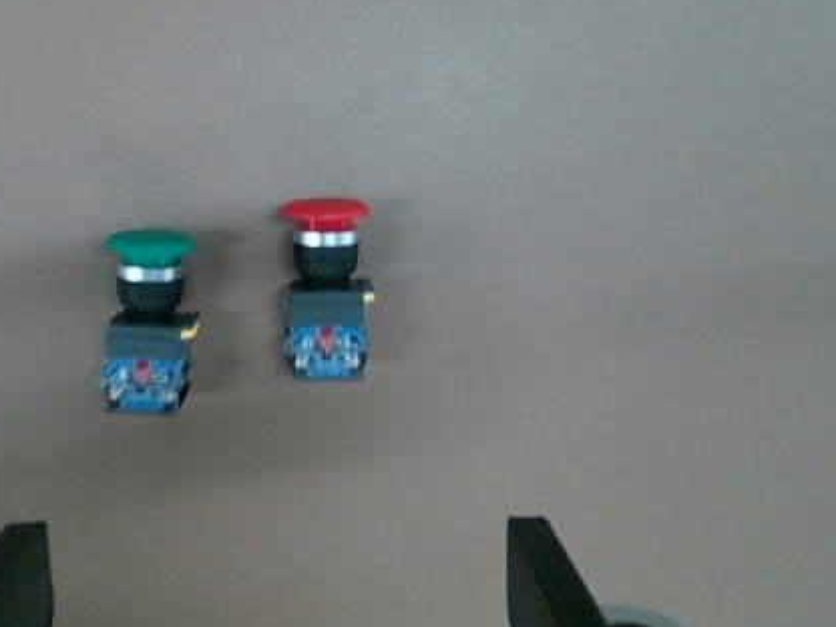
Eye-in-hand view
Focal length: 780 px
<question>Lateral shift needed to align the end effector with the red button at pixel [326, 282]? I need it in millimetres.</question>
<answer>right 11mm</answer>
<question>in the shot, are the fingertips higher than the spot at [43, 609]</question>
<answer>yes</answer>
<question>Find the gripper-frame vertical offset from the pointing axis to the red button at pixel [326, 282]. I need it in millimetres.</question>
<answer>up 24mm</answer>
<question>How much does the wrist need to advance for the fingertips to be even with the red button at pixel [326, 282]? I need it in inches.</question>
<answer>7in</answer>
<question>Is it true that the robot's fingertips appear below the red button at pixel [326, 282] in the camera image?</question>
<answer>yes</answer>
